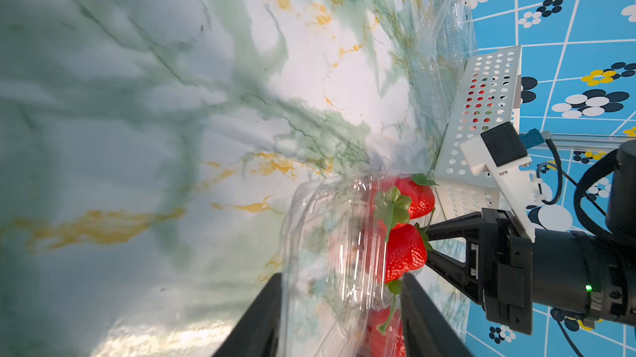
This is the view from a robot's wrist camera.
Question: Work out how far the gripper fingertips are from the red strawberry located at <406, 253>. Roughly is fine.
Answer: 0.13 meters

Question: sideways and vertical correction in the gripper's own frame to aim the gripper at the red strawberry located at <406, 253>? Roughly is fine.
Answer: right 0.06 meters; down 0.08 meters

